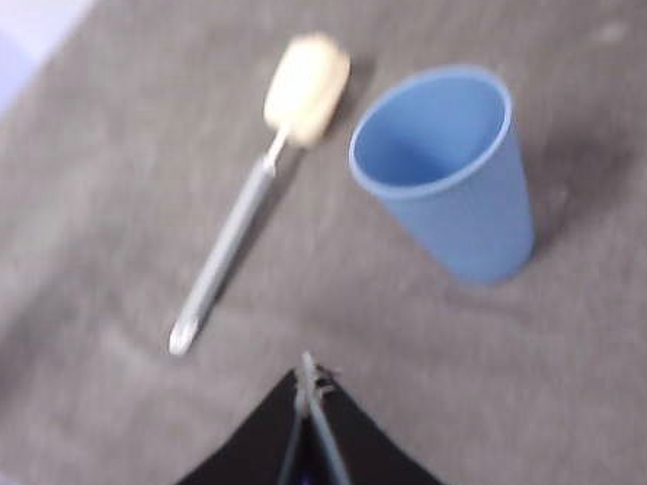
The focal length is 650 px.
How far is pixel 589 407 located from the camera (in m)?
0.32

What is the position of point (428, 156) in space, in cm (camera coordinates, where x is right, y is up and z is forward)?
(6.1, 5.1, 38.6)

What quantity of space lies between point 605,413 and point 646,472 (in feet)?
0.10

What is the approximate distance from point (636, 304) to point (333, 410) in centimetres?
27.9

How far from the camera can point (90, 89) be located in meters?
0.79

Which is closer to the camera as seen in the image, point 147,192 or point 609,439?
point 609,439

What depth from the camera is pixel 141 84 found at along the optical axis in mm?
735

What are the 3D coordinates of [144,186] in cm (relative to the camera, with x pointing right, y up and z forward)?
(-16.9, 5.3, 61.7)

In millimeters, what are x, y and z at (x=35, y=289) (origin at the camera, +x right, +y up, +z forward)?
(-267, -44, 603)

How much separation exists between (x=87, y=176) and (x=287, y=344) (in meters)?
0.36

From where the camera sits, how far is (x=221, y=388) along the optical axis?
0.43m

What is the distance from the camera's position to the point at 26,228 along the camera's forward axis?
0.68m

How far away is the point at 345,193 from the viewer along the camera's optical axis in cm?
48.7

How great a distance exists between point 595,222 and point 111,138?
508 mm

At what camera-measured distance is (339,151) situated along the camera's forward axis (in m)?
0.52

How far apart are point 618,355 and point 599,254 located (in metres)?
0.06

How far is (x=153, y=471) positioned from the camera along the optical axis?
421 millimetres

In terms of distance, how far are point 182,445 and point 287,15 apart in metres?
0.45

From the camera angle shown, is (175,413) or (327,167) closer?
(175,413)

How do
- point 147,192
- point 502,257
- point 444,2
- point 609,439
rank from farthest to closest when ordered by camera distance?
point 147,192, point 444,2, point 502,257, point 609,439

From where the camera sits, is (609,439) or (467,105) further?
(467,105)

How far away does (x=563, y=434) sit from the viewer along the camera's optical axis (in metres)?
0.32

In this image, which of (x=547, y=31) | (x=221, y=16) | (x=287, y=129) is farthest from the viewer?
(x=221, y=16)
